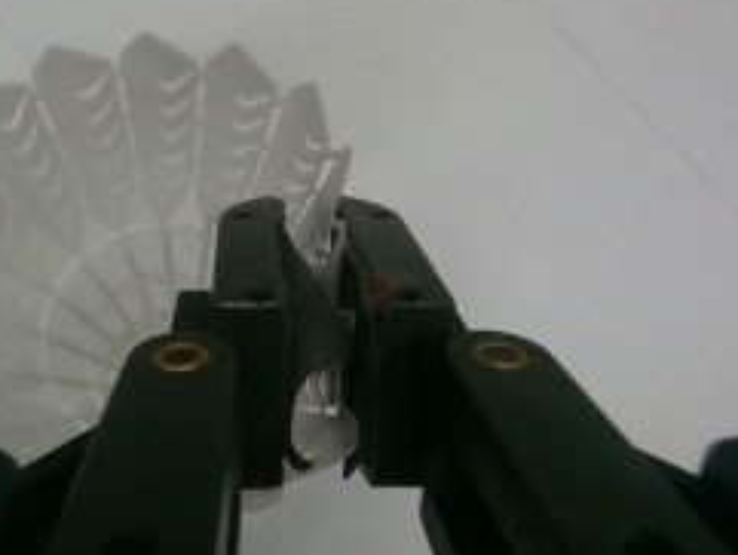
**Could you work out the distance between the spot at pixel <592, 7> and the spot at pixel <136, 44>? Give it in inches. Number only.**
5.1

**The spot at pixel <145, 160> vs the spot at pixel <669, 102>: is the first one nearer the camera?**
Yes

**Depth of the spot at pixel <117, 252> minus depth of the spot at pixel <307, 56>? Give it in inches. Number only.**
-1.1

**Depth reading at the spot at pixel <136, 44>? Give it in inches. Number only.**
6.6

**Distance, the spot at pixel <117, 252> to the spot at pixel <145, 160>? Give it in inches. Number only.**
0.9

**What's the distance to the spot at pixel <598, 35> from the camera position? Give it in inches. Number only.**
8.0

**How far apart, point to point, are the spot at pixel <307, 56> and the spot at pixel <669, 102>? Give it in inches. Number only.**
4.0

